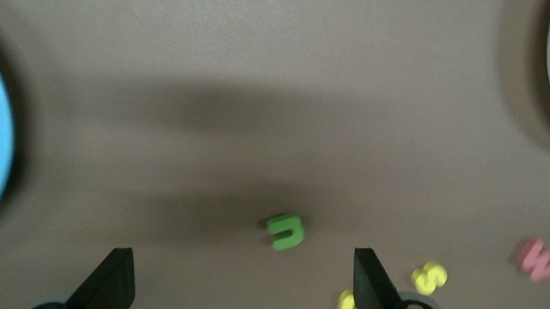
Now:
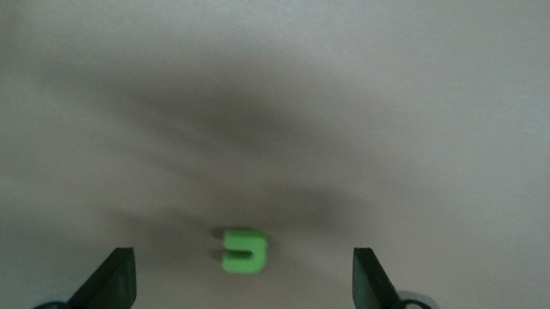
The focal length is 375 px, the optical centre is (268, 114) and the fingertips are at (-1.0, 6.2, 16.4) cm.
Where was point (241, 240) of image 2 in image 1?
[281, 222]
